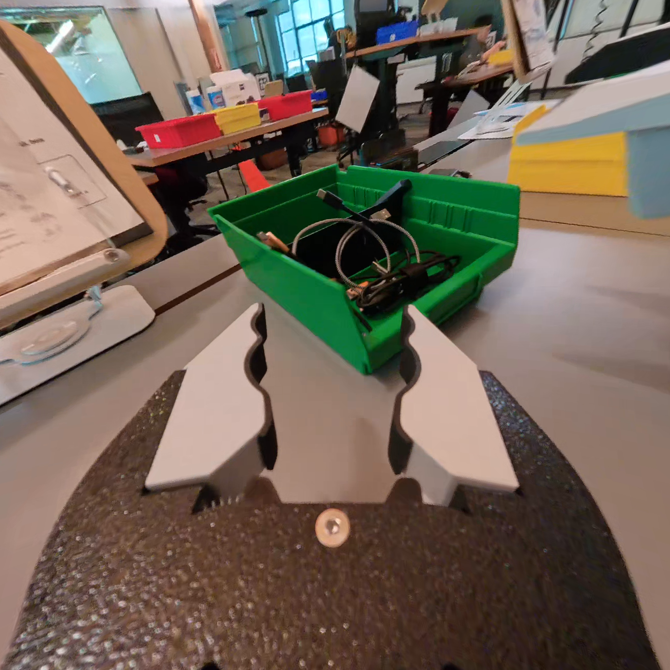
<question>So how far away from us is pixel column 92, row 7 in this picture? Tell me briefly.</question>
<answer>Looks like 484.1 cm.</answer>
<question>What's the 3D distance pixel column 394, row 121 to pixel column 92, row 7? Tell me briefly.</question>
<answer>approx 613.1 cm</answer>
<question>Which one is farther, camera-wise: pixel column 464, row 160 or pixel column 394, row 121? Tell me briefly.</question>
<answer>Pixel column 394, row 121, by depth.</answer>
